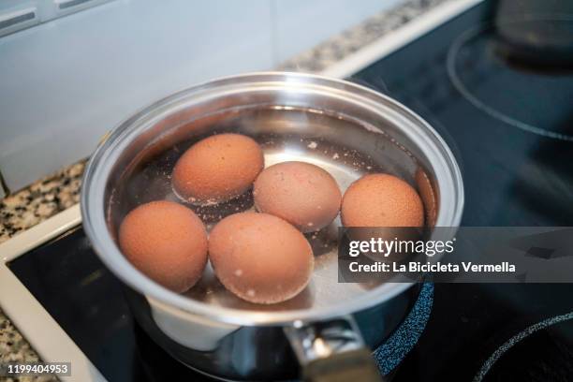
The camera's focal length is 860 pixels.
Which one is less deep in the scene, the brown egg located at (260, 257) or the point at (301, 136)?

The brown egg located at (260, 257)

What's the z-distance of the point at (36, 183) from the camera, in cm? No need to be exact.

56cm

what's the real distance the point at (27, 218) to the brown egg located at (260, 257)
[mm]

184mm

